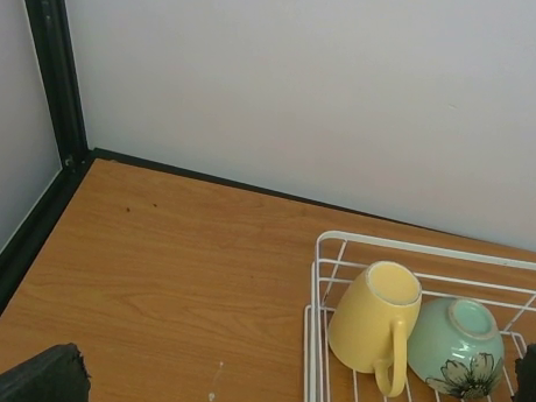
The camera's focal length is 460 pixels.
If this photo were printed on thin paper and viewed from the printed side, on which side would the yellow cup be: right or left?
Right
If the robot grabbed at the view's centre and missed the yellow cup, on which side of the yellow cup did that attempt land, left or right?
Left
Is the pale mint bowl at pixel <455, 344> closest to the left or right edge of the photo?
Right
